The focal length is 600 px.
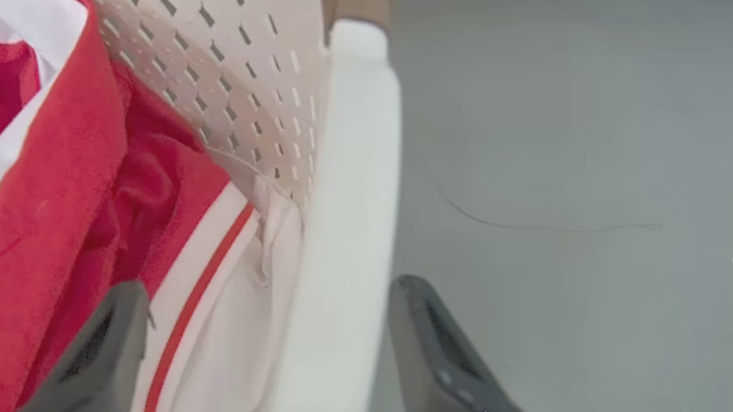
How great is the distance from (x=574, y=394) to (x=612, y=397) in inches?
0.53

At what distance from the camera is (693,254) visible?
260mm

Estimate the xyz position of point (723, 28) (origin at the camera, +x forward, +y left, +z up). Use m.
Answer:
(0.296, -0.152, 0.076)

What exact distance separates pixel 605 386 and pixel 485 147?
10.5cm

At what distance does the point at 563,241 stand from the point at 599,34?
0.10 metres

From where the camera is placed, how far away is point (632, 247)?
0.855 ft

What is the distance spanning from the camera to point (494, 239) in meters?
0.26

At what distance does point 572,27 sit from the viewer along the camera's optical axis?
0.29 m

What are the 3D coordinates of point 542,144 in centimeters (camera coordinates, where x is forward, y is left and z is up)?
(27.3, -7.2, 2.5)

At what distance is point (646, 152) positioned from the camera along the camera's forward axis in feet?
0.90

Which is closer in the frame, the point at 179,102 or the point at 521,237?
the point at 179,102

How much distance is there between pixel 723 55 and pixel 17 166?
28.7cm

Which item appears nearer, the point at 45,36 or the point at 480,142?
the point at 45,36

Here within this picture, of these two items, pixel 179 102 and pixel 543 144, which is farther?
pixel 543 144

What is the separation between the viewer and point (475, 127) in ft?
0.90

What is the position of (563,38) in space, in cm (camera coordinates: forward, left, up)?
(29.1, -8.4, 7.3)

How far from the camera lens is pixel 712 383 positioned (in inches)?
9.60

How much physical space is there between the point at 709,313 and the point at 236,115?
19.6 cm

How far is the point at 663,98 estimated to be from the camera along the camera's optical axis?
0.28 meters

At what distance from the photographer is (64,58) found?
0.14 m

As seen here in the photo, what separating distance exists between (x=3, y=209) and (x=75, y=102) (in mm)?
31
